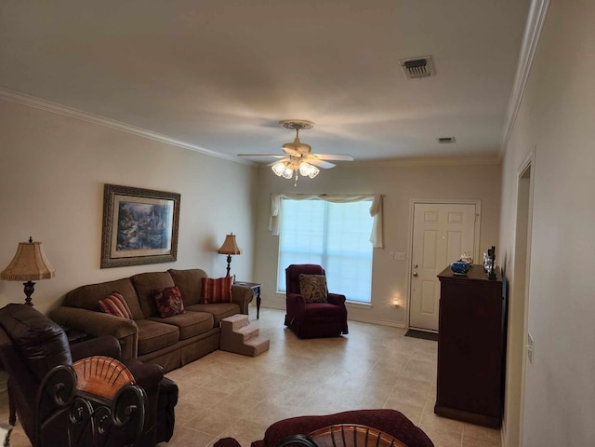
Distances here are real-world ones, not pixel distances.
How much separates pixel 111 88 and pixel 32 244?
149 cm

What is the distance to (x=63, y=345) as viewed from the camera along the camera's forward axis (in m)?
2.37

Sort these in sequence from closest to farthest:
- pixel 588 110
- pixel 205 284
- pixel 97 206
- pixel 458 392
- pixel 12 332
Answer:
pixel 588 110 → pixel 12 332 → pixel 458 392 → pixel 97 206 → pixel 205 284

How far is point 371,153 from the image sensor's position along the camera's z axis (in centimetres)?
579

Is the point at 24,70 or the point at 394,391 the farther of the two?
the point at 394,391

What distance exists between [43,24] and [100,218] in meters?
2.50

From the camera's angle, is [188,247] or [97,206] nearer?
[97,206]

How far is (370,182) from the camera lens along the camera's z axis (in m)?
6.54

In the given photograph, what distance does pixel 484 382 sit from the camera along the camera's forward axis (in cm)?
328

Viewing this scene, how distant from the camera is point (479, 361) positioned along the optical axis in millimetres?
3299

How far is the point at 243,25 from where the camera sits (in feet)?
7.09

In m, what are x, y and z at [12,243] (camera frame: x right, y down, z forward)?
(-2.59, 0.18, 3.59)

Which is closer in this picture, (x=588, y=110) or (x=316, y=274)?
(x=588, y=110)

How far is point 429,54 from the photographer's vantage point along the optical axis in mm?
2432

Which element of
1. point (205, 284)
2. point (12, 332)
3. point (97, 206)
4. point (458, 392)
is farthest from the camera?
point (205, 284)

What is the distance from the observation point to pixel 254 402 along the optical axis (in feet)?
11.6

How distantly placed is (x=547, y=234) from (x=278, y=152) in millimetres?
4721

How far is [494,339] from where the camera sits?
3.26m

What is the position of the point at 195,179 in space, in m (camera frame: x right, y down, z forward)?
(-1.49, -0.65, 5.80)

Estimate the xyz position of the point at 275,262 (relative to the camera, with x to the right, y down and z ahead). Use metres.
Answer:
(-0.40, 0.71, 7.27)

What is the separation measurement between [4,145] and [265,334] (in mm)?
3781

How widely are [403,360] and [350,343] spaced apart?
0.84 metres

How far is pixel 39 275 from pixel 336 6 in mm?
3130
